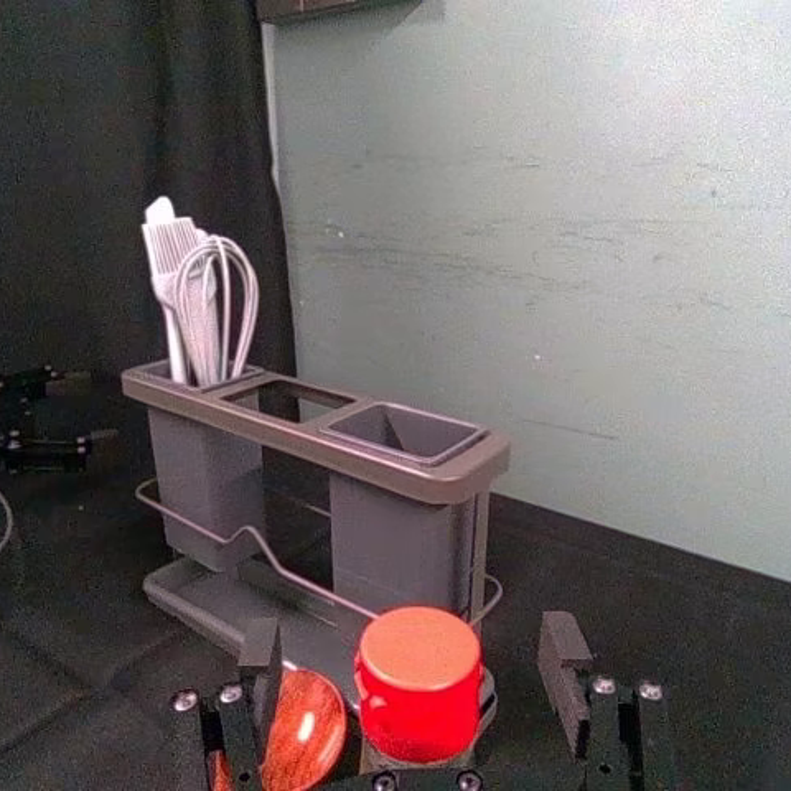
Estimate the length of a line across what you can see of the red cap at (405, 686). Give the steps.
True span ≈ 2.8 cm
Opposite edges: (356, 686), (482, 686)
Span in pixels = 482 − 356 = 126 px
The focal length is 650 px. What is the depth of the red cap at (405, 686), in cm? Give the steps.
Depth = focal length × true span / span in pixels = 650 × 2.8 / 126 = 14.4 cm
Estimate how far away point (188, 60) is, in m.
0.90
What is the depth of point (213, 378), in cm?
38.1
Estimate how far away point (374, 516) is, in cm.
29.6
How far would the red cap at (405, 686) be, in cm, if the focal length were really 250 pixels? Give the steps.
Depth = focal length × true span / span in pixels = 250 × 2.8 / 126 = 5.6 cm
